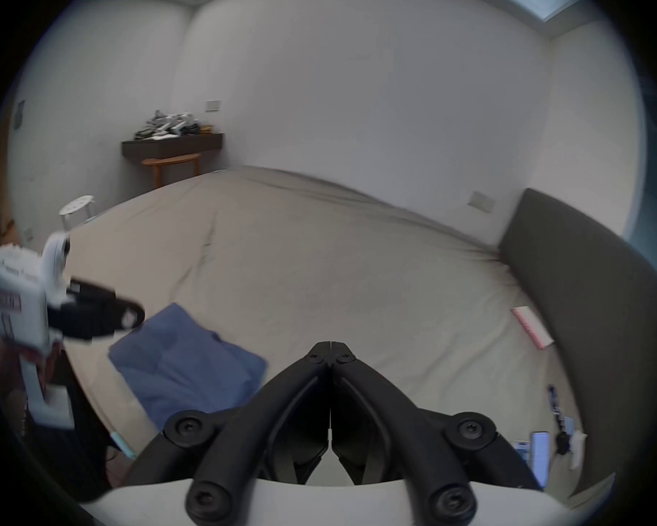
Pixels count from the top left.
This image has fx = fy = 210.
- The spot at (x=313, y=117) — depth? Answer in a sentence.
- Its depth is about 112.3 cm.
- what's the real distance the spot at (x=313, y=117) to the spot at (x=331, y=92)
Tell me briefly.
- Just about 20.7 cm.
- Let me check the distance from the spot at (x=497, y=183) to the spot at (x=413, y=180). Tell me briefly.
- approx 57.8 cm
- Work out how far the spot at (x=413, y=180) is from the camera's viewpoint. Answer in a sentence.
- It's about 114.6 cm away.
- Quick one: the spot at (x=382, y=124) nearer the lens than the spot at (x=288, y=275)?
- Nope
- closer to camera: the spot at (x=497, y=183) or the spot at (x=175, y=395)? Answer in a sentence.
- The spot at (x=175, y=395) is closest.
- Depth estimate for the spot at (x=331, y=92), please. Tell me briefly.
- Roughly 100.2 cm.
